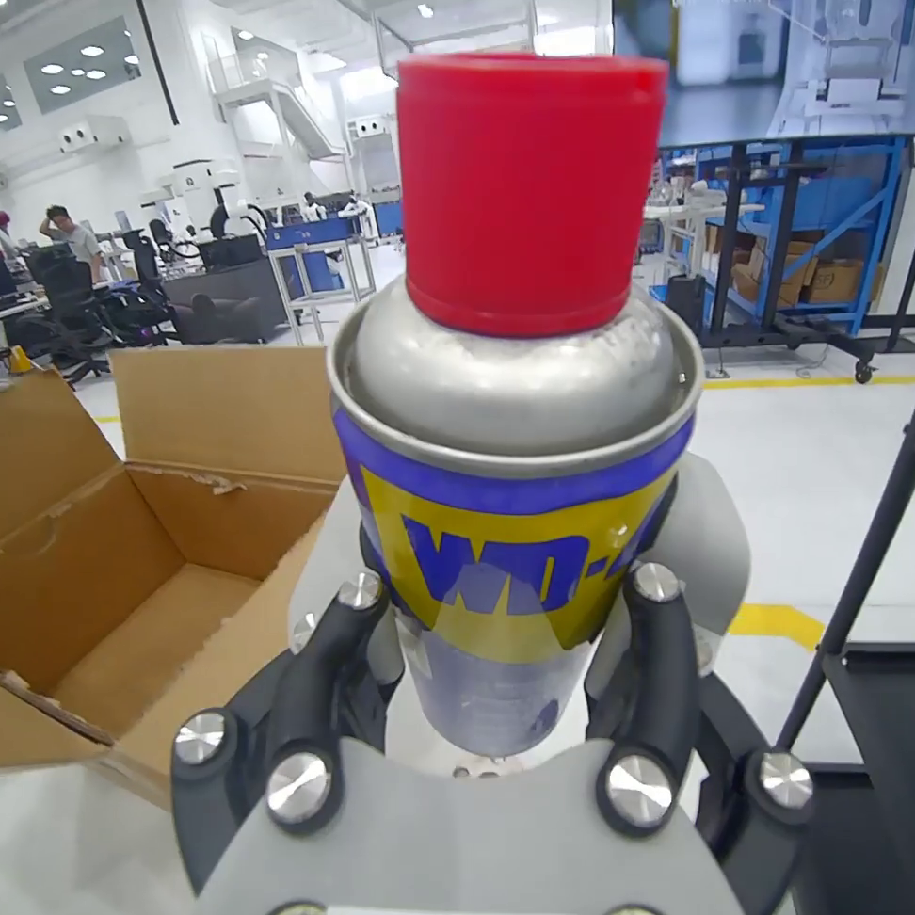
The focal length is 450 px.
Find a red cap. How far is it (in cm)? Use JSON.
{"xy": [522, 188], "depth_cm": 5.1}
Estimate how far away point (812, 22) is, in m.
1.465
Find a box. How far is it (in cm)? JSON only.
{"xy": [88, 582], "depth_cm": 47.4}
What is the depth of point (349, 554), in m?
0.103
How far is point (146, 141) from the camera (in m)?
4.666
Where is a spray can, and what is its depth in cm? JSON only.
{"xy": [506, 454], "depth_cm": 6.3}
